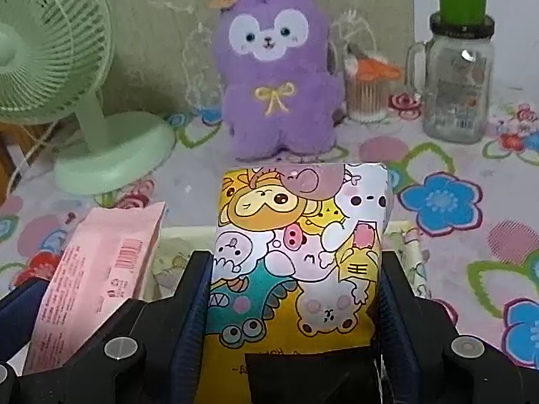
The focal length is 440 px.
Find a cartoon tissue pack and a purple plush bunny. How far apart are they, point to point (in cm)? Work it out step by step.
Cartoon tissue pack: at (290, 319), depth ≈ 9.9 cm
Purple plush bunny: at (282, 97), depth ≈ 47.9 cm
Difference in the image plane ≈ 10.0 cm
Depth difference = 47.9 − 9.9 = 38.0 cm
Distance = √(difference in the image plane² + depth difference²) = √(10.0² + 38.0²) = 39.3 cm
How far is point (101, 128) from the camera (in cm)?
52.4
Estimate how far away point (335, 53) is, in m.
0.58
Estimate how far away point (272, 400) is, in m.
0.09
